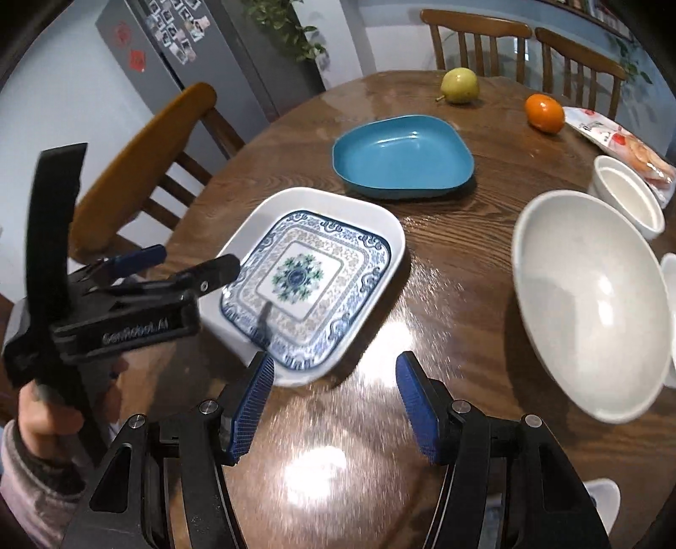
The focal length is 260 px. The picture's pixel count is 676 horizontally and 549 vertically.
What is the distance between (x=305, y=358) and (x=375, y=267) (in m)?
0.080

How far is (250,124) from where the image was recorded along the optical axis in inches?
37.61

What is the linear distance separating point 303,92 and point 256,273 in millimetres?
1251

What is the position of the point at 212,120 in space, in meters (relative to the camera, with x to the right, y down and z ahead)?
(-0.260, -0.355, 0.422)

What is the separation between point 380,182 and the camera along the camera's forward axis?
231 mm

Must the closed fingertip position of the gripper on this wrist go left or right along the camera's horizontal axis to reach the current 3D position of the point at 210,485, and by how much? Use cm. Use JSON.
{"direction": "left", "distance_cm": 3.2}

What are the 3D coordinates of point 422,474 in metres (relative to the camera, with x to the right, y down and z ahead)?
(0.051, 0.108, 0.118)

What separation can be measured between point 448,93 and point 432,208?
9.00 inches

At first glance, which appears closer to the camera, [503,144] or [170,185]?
[503,144]

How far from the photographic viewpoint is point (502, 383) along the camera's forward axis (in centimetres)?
12.9

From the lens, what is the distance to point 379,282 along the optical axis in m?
0.179

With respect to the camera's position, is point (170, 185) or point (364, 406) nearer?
point (364, 406)

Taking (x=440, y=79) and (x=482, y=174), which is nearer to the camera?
(x=482, y=174)

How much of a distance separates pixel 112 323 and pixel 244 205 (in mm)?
226

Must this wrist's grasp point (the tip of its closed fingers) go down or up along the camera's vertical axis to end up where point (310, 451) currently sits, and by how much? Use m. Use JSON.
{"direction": "down", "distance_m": 0.067}

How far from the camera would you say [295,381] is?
6.05 inches

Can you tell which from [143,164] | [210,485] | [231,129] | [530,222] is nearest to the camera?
[210,485]

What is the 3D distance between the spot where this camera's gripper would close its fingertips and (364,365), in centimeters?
3.8

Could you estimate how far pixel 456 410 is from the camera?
0.074m

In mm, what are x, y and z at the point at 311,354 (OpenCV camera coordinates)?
(-16, 43, 169)

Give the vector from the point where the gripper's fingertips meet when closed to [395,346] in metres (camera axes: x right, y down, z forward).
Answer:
(0.037, 0.000, 0.031)

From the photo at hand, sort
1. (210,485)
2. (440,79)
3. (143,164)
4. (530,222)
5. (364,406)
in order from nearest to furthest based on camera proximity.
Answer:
(210,485)
(530,222)
(364,406)
(143,164)
(440,79)

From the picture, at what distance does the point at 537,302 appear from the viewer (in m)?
0.130

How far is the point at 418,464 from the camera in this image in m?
0.122

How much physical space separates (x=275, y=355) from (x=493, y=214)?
0.207 metres

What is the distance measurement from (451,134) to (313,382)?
0.256 m

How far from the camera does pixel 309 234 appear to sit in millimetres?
219
